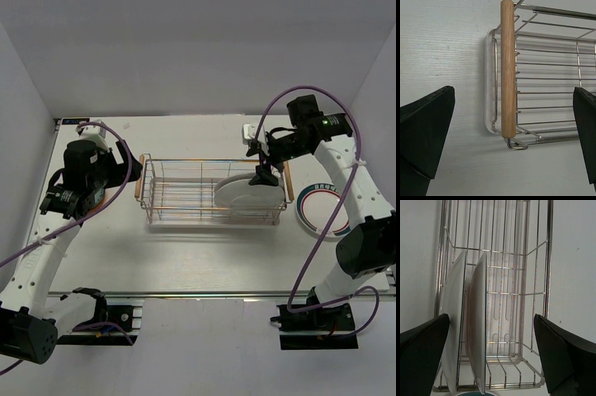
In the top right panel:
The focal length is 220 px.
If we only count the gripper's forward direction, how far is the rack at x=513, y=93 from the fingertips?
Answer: 0.039 m.
